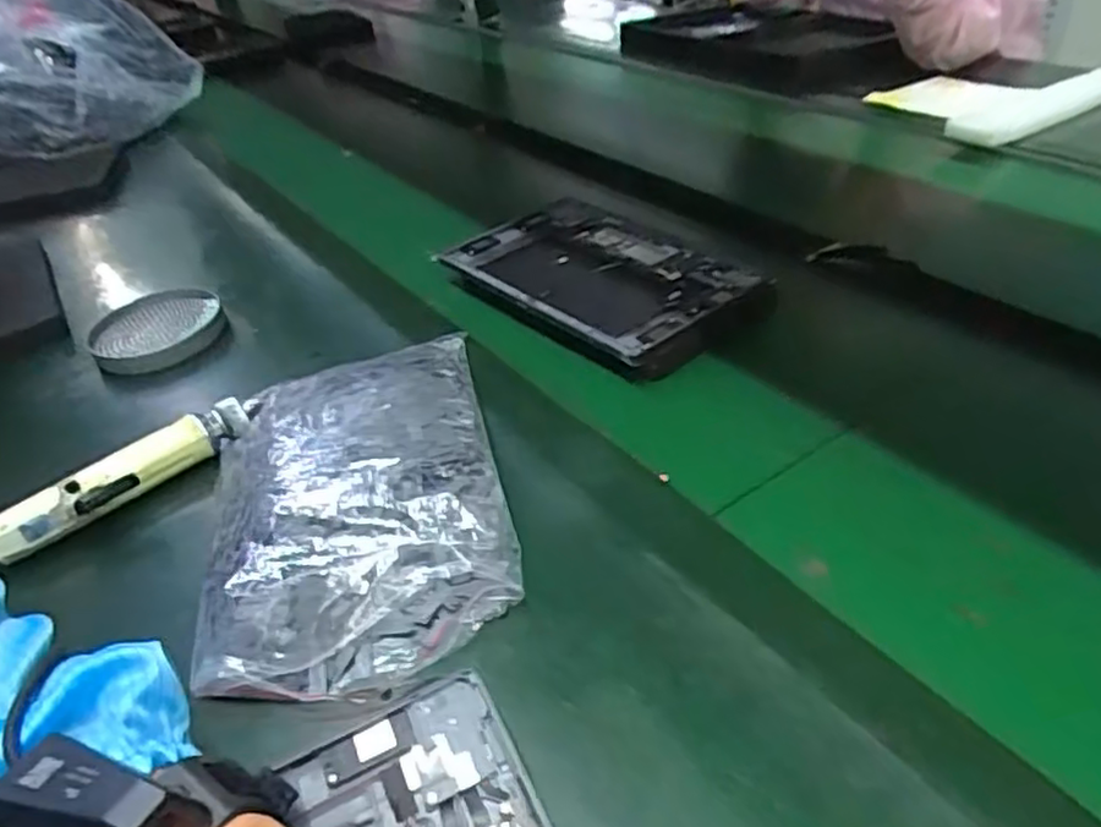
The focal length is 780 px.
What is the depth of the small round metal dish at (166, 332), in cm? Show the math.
Edges: (91, 355), (221, 303)
True size ≈ 12.3 cm
Size in the image = √((221 − 91)² + (355 − 303)²) = 140 px
Depth = focal length × true size ÷ size in the image = 780 × 12.3 ÷ 140 = 68.5 cm
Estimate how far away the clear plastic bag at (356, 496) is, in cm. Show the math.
Edges: (356, 362), (356, 702)
True size ≈ 21.4 cm
Size in the image = 702 − 362 = 340 px
Depth = focal length × true size ÷ size in the image = 780 × 21.4 ÷ 340 = 49.1 cm
